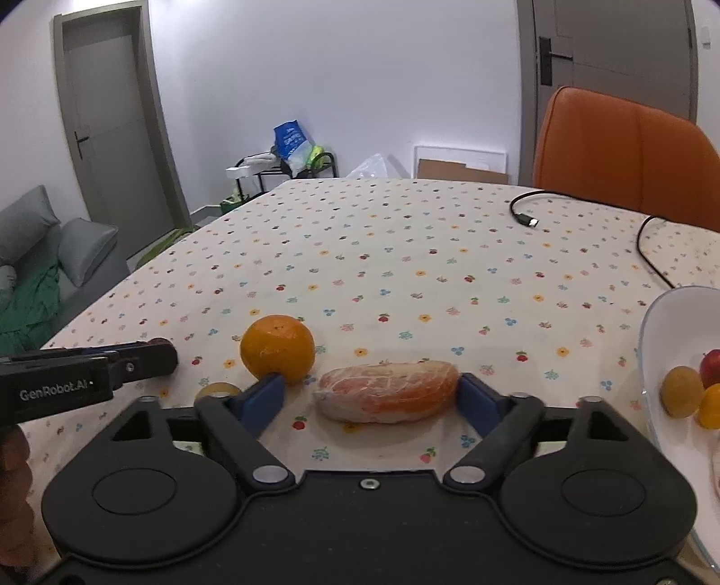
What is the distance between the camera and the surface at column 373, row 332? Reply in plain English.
Relative to the camera, the surface at column 373, row 332 sits at a depth of 205 millimeters.

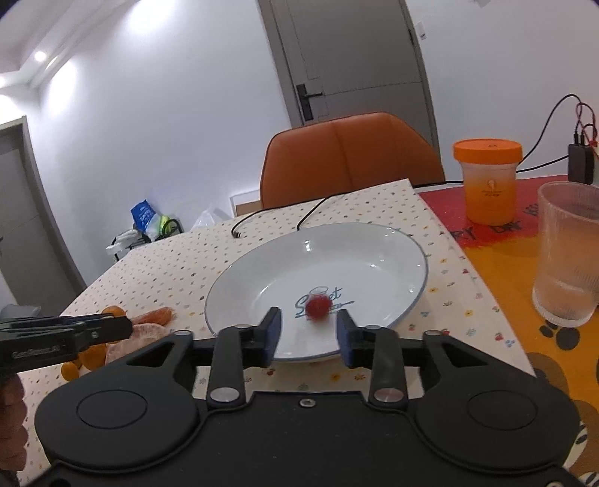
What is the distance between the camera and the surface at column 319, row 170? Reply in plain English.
Relative to the camera, the surface at column 319, row 170 sits at a depth of 695 millimeters.

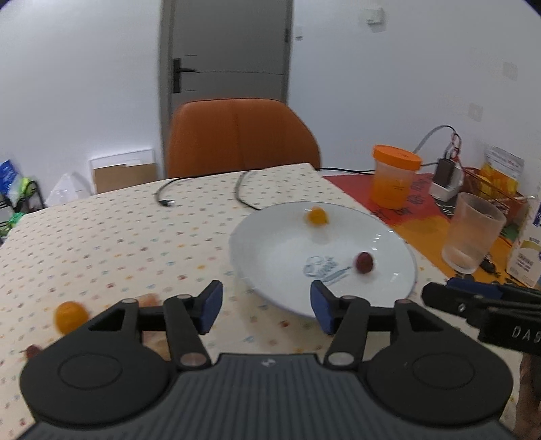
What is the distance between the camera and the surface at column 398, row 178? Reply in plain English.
Relative to the camera, the surface at column 398, row 178 sits at a depth of 416 millimeters.

